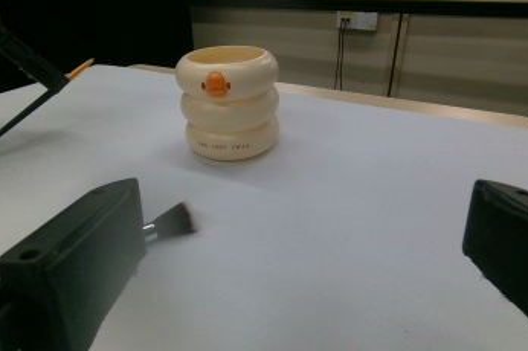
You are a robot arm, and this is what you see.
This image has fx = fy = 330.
In photo terms, if a rope tied to the brush at x=173, y=225 is pulled rightwards, does the brush at x=173, y=225 move away from the centre or toward the centre?
toward the centre
Cropping away the half of the image without the brush at x=173, y=225, which half would be kept, left or right?
left
